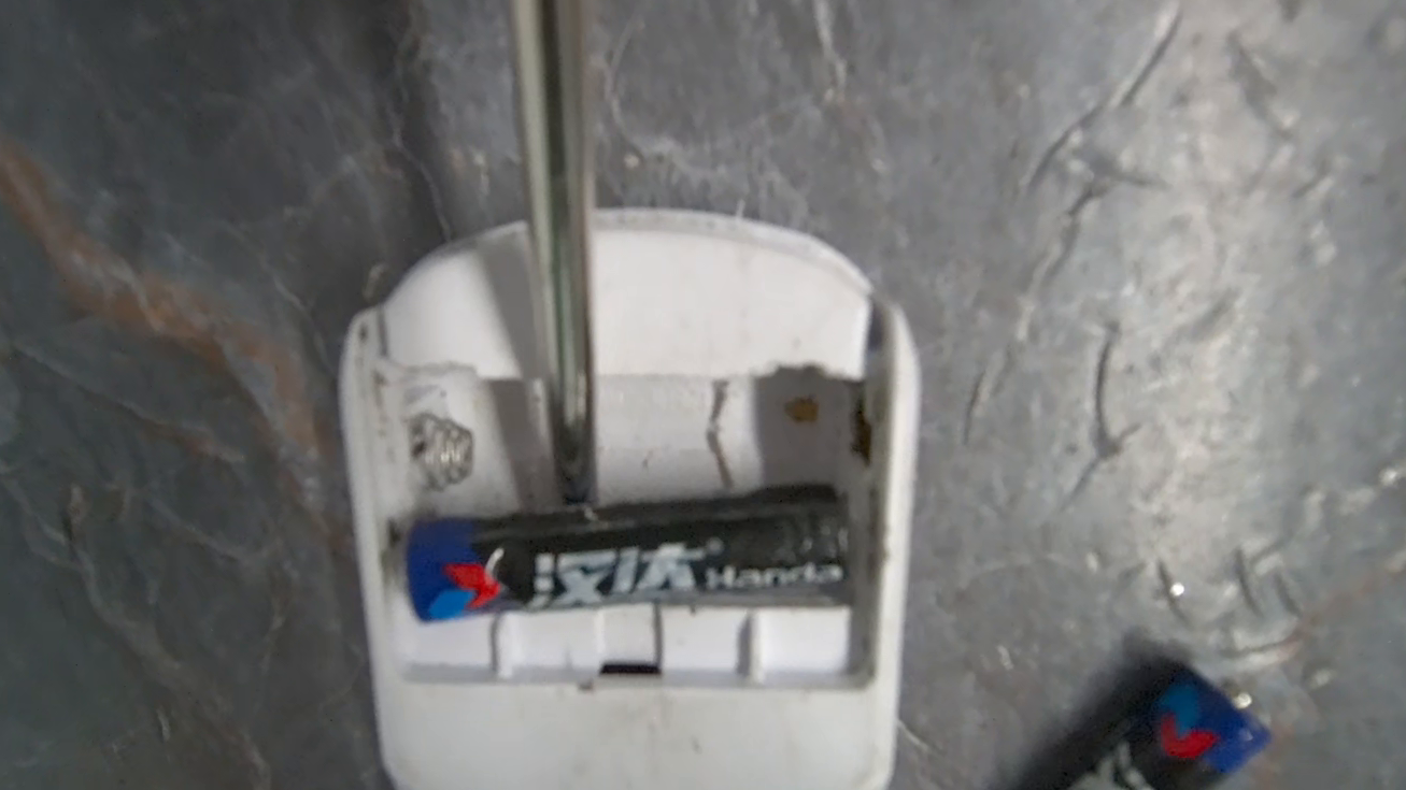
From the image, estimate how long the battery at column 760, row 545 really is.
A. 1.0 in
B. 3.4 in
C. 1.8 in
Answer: C
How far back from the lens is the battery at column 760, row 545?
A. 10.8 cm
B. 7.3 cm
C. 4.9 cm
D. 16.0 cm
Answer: B
